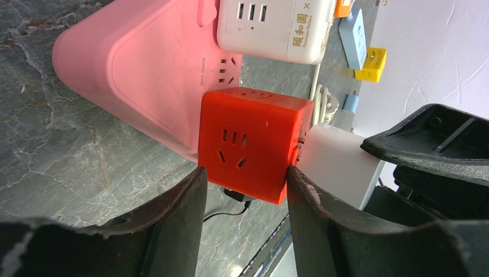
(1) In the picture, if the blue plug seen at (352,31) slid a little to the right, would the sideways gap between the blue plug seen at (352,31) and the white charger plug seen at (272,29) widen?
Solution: yes
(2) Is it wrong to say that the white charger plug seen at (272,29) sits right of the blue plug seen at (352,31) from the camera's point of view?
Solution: yes
